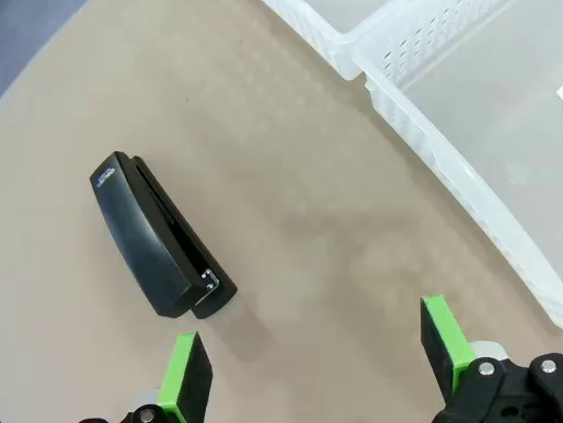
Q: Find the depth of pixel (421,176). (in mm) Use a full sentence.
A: Pixel (421,176) has a depth from the camera of 236 millimeters.
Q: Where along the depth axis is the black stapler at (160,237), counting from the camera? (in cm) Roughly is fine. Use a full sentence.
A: Relative to the camera, the black stapler at (160,237) sits at a depth of 21 centimeters.
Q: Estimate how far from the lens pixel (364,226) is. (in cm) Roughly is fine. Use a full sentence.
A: Pixel (364,226) sits 24 centimeters from the camera.
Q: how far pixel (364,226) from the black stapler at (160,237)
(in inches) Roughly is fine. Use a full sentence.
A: The vector from pixel (364,226) to the black stapler at (160,237) has a length of 5 inches.
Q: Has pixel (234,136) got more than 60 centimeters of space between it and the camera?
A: No
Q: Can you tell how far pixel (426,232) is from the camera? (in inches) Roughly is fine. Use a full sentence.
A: The camera is separated from pixel (426,232) by 9 inches.
